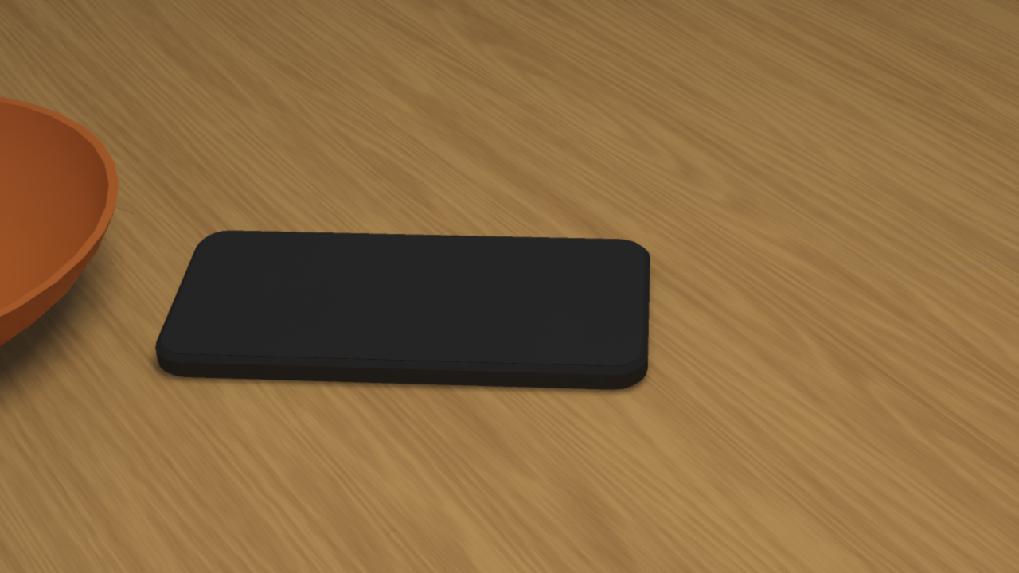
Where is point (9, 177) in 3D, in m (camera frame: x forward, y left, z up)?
(0.561, 0.165, 0.036)

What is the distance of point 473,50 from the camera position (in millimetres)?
662

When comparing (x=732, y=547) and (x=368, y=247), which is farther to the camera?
(x=368, y=247)

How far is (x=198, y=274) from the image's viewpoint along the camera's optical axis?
0.524 metres

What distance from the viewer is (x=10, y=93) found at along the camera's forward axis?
0.643m

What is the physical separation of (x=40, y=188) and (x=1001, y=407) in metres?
0.307

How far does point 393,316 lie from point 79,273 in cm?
9.1

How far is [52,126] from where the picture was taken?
55.5cm

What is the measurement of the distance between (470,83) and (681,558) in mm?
263

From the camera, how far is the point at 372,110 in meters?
0.625

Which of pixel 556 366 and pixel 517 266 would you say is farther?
pixel 517 266

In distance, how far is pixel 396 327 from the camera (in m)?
0.499

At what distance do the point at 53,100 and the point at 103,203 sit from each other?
0.135 meters

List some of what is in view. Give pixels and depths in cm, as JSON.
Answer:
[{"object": "phone", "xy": [411, 309], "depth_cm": 50.6}]

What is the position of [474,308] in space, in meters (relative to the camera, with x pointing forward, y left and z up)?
(0.506, 0.011, -0.007)

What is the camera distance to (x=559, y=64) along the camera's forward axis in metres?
0.651

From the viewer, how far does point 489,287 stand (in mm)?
514

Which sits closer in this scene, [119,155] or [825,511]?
[825,511]
